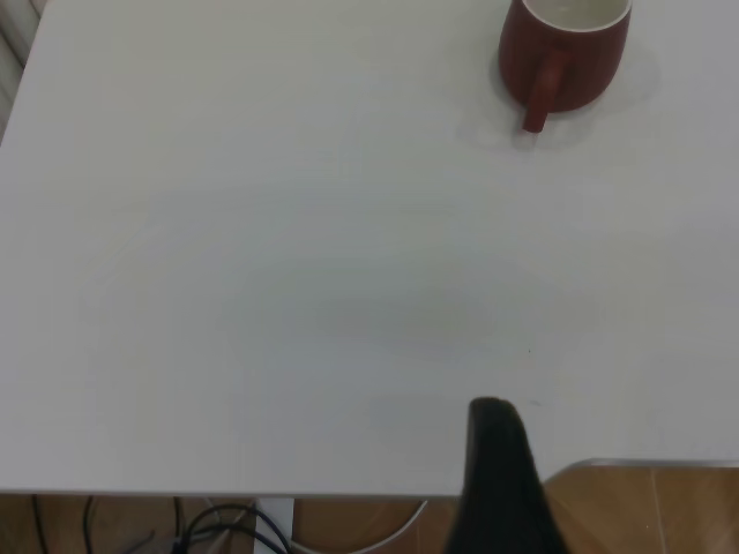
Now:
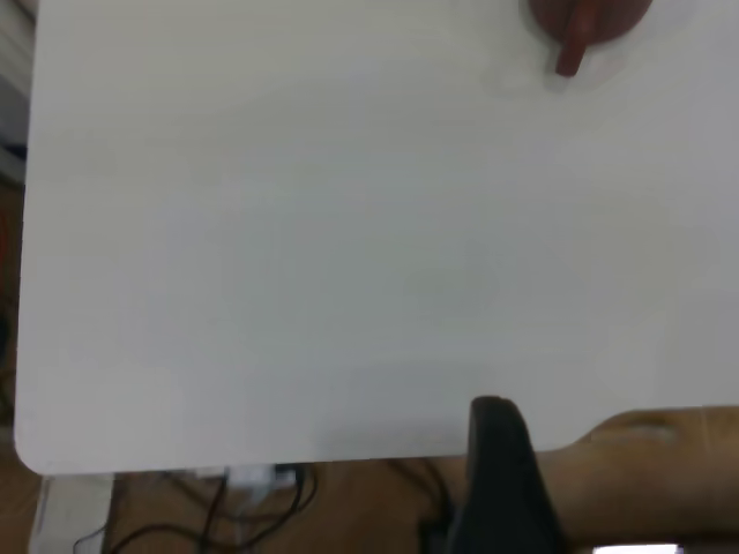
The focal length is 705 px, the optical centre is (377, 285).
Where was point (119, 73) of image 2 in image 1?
[100, 99]
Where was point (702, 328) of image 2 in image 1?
[665, 379]
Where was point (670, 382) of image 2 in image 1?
[632, 432]
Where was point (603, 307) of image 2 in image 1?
[563, 351]
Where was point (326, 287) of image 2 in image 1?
[278, 311]
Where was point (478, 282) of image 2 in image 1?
[437, 316]
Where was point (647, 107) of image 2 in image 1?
[609, 171]
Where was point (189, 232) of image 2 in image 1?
[143, 247]
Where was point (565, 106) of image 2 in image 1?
[530, 164]
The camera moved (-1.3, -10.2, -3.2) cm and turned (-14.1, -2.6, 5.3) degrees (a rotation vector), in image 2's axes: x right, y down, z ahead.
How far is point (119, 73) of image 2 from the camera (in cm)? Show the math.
Same point in image 1: (100, 99)
Lens distortion: small
Corrected for the turn = (100, 99) rotated by (14.1, 2.6, -5.3) degrees = (86, -70)
Shift in y = -70 − 73 = -143 px
Pixels from centre = -70 − 285 = -355 px
Depth = (focal length × move down − pixels from centre × move ahead) ÷ shift = (705 × (-10.2) − (-355) × (-3.2)) ÷ (-143) = (-7191 − 1136) ÷ (-143) = -8327 ÷ (-143) = 58.2 cm
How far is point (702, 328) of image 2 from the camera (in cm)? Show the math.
Same point in image 1: (665, 379)
Lens distortion: small
Corrected for the turn = (665, 379) rotated by (14.1, 2.6, -5.3) degrees = (703, 176)
Shift in y = 176 − 328 = -152 px
Pixels from centre = 176 − 285 = -109 px
Depth = (focal length × move down − pixels from centre × move ahead) ÷ shift = (705 × (-10.2) − (-109) × (-3.2)) ÷ (-152) = (-7191 − 348.8) ÷ (-152) = -7539.8 ÷ (-152) = 49.6 cm
